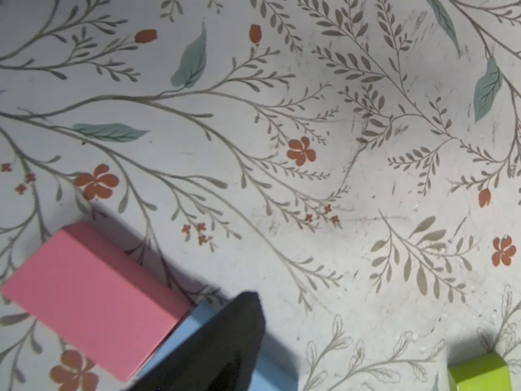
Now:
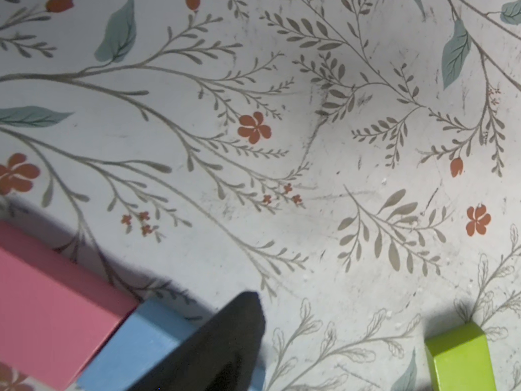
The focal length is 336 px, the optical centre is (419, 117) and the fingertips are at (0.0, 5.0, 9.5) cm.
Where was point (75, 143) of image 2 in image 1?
[149, 158]
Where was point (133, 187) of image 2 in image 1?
[194, 200]
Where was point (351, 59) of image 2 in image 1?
[391, 91]
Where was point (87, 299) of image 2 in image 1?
[152, 300]
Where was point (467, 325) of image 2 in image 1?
[489, 354]
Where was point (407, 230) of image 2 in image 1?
[435, 256]
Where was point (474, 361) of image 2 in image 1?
out of view
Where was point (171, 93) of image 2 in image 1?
[232, 116]
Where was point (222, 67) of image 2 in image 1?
[277, 95]
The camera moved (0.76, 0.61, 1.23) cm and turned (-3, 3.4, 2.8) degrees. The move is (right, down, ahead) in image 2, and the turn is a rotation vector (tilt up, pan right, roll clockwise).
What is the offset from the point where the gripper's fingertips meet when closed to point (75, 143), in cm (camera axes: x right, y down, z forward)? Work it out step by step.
Match in image 1: (149, 158)
Lens distortion: small
Without the rotation = (149, 158) rotated by (3, -3.4, -2.8) degrees = (118, 156)
Disparity in x = 118 - 75 = 43 px
Pixels from centre = 118 - 419 = -301 px
Depth = (focal length · move right - pixels from centre · move ahead) / disparity = (336 · 0.76 - (-301) · 1.23) / 43 = (255.36 - (-370.23)) / 43 = 625.59 / 43 = 14.5 cm
Right of the camera = (x - centre x) · depth / focal length = (75 - 419) · 14.5 / 336 = -14.8 cm
Down from the camera = (y - centre y) · depth / focal length = (143 - 117) · 14.5 / 336 = 1.1 cm
Offset = (right, down, depth) - fingertips = (-14.8, 1.1, 14.5) - (0.0, 5.0, 9.5) = (-14.8, -3.9, 5.0) cm
Would closing now pinch that exact spot? no
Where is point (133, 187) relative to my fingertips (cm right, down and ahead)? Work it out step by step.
Match in image 1: (194, 200)
Lens distortion: small
Without the rotation = (194, 200) rotated by (3, -3.4, -2.8) degrees = (171, 196)
Disparity in x = 171 - 133 = 38 px
Pixels from centre = 171 - 419 = -248 px
Depth = (focal length · move right - pixels from centre · move ahead) / disparity = (336 · 0.76 - (-248) · 1.23) / 38 = (255.36 - (-305.04)) / 38 = 560.4 / 38 = 14.7 cm
Right of the camera ≈ -12.6 cm
Down from the camera ≈ 2.9 cm
Offset = (right, down, depth) - fingertips = (-12.6, 2.9, 14.7) - (0.0, 5.0, 9.5) = (-12.6, -2.1, 5.2) cm
Would closing now pinch that exact spot? no
